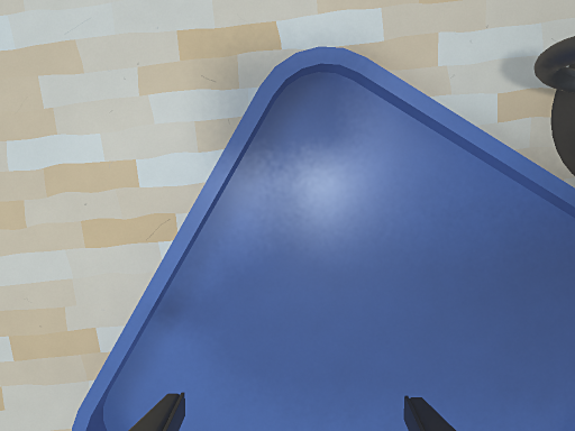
How far off is the tray @ column 356, row 273 from whoever took this picture? Roughly is fine. 23 centimeters
Range to the surface at column 190, row 418? Roughly is fine. 24 centimeters
Please report the distance between the lens and the surface at column 440, row 81. Roughly is fine. 21 centimeters
Tell me how far into the scene the surface at column 199, row 414 sits, measured from the camera. Roughly is fine. 24 centimeters
Could you check if the surface at column 121, row 382 is closer to the camera than 46 centimeters? Return a boolean. true
How far is the surface at column 398, row 5 from me, looking through this camera? Roughly is fine. 21 centimeters
How far does the surface at column 309, row 328 lie from the point of view of this shot? Roughly is fine. 23 centimeters
What distance separates the surface at column 514, row 107 from the camera? Roughly is fine. 21 centimeters
